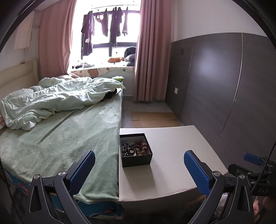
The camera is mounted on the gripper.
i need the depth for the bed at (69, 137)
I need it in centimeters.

About 42.7 cm

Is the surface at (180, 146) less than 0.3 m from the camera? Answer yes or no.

No

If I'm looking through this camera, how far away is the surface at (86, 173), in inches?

About 3.3 in

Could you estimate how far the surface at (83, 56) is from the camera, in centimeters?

About 212.3 cm

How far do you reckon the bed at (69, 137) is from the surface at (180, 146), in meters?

About 0.523 m

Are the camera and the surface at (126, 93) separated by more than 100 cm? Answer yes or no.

Yes

